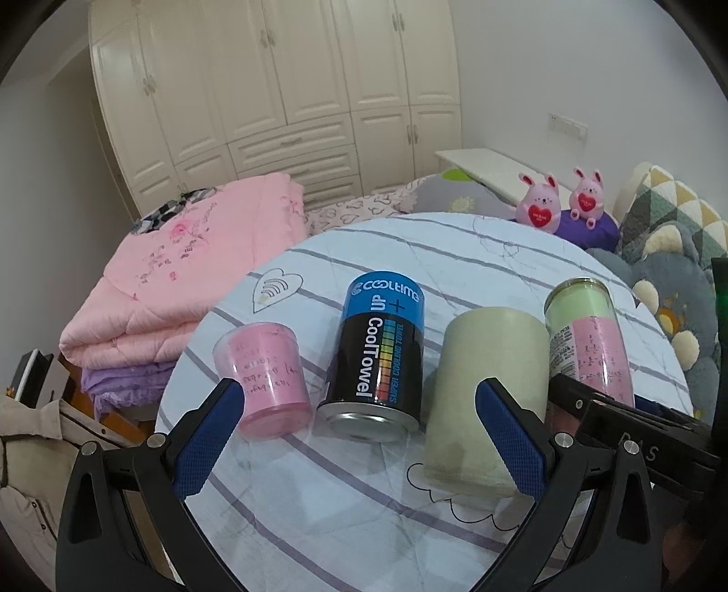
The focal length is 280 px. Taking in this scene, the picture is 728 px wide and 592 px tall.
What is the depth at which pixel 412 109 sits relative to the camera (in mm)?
1499

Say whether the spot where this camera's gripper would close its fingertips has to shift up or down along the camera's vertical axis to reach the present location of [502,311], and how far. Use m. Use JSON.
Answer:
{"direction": "up", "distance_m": 0.028}

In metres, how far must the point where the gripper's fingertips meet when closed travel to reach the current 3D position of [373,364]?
0.027

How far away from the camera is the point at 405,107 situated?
58.45 inches

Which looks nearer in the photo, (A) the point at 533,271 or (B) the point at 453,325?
(B) the point at 453,325

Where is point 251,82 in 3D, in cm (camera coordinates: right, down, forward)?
(-62.0, -126.6, 117.8)

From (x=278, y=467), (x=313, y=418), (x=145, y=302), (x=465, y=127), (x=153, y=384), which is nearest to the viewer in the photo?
(x=278, y=467)

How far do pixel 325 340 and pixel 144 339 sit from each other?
0.693 m

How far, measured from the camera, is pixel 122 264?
0.803m

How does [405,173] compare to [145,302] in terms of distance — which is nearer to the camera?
[145,302]

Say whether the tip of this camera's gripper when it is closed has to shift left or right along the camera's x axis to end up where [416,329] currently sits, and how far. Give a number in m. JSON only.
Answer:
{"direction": "right", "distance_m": 0.039}

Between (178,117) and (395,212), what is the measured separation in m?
1.447

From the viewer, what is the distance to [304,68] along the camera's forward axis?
120.1 cm

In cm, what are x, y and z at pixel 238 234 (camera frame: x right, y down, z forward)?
(-37.4, -20.5, 80.4)

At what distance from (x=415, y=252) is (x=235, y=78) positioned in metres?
1.668

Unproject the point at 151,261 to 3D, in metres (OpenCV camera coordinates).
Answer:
(-0.705, -0.134, 0.764)

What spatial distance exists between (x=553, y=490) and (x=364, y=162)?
190.6 cm

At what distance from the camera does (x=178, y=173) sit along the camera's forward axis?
139.7 cm

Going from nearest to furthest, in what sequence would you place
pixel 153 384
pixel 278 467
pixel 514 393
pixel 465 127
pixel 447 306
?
pixel 514 393
pixel 278 467
pixel 447 306
pixel 153 384
pixel 465 127

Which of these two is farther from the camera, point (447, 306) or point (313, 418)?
point (447, 306)

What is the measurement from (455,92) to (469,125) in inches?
10.20

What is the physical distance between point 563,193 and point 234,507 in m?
1.401

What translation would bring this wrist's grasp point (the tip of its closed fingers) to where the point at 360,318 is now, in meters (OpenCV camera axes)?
(0.002, -0.023, 0.053)

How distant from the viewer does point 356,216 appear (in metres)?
1.284

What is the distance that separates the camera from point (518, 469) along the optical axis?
6.7 centimetres

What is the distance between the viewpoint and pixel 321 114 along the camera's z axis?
1.427 meters

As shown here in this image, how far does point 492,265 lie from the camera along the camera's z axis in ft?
0.953
